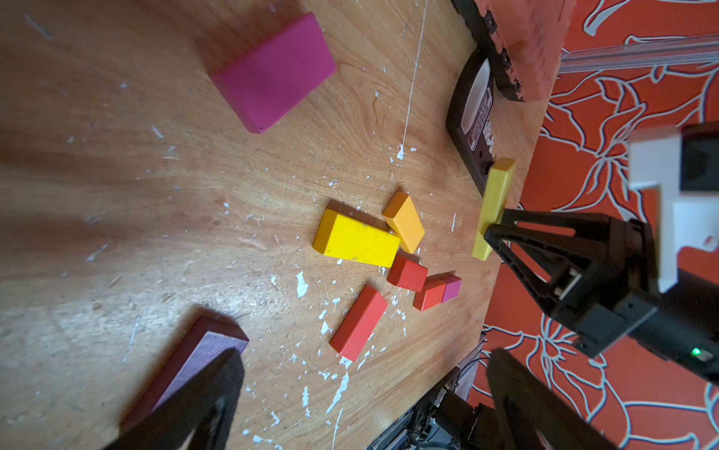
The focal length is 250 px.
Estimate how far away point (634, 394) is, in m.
0.546
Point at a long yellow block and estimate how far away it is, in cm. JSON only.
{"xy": [500, 177], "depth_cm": 20.6}
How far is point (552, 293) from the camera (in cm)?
20.5
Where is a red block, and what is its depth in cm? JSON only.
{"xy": [350, 338], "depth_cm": 22.4}
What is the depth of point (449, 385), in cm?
54.7
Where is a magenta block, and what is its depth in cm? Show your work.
Location: (270, 78)
Edge pixels: (231, 107), (327, 45)
Size in pixels = √((327 − 231)² + (107 − 45)²) = 114 px
Real size ≈ 6.1 cm
Depth = focal length × real size / size in pixels = 250 × 6.1 / 114 = 13.4 cm
